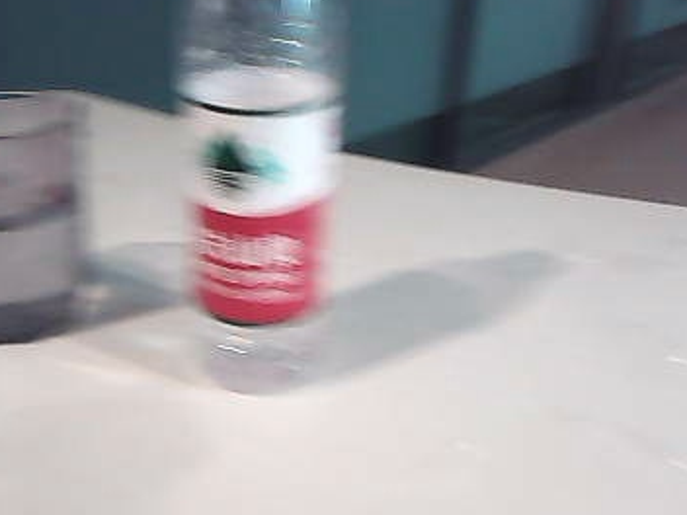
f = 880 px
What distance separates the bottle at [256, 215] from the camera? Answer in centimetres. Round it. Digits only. 34
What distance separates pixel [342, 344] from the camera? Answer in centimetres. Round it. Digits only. 42
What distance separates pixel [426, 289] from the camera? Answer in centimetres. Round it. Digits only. 48
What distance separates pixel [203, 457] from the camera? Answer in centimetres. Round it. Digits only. 34
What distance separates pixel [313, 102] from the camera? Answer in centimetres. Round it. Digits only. 32
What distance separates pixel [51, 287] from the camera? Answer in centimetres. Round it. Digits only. 41
